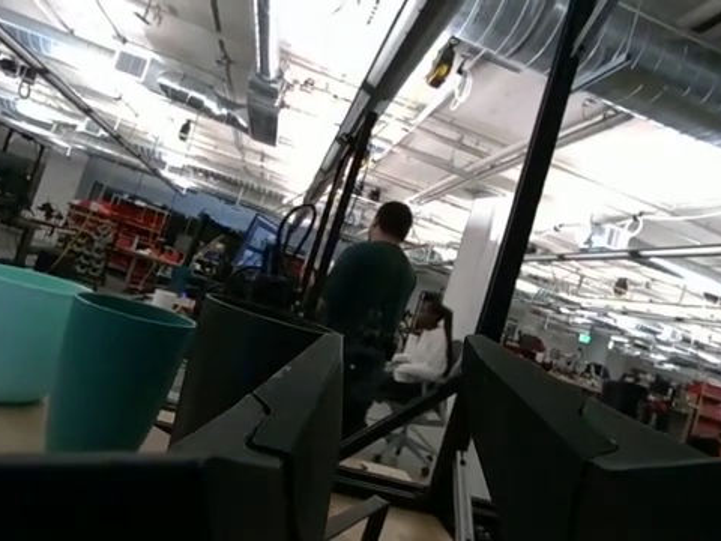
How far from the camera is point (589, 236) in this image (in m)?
5.095

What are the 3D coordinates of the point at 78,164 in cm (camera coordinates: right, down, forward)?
(-323.6, -121.7, 560.0)

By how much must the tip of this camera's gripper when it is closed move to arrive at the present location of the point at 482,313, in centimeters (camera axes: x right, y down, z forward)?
(19.4, 5.2, 70.6)

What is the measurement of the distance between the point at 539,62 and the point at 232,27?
2.667m

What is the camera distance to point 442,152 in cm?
494.8

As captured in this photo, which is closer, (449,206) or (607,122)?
(607,122)

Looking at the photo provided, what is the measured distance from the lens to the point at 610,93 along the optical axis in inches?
103.87

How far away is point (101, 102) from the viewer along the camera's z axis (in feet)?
18.063

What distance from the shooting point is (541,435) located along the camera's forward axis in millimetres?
70

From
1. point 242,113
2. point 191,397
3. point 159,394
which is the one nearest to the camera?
point 191,397

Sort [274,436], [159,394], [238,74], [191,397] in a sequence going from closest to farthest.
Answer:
[274,436]
[191,397]
[159,394]
[238,74]

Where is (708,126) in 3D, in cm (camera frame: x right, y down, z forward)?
(193.3, -79.8, 265.7)

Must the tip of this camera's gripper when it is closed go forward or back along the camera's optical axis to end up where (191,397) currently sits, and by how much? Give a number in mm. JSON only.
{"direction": "forward", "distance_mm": 133}

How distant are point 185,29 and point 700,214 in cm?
479.1

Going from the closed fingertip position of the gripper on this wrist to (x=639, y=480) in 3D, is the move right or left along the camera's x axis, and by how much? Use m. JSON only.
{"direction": "right", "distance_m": 0.018}

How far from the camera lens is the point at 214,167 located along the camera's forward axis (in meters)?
5.692

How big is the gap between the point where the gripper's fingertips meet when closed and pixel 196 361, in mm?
166

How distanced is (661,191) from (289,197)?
3812 mm

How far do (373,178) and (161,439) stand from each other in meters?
5.235

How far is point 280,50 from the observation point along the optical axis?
4081 millimetres

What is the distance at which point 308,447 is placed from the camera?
0.219ft

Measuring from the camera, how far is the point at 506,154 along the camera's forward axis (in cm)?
449.3

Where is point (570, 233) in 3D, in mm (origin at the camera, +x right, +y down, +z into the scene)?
(2268, -399, 5228)

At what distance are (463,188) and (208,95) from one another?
2898 millimetres

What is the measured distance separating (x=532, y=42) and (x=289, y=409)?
2842mm

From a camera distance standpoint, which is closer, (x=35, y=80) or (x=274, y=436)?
(x=274, y=436)

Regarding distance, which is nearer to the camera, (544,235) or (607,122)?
(607,122)
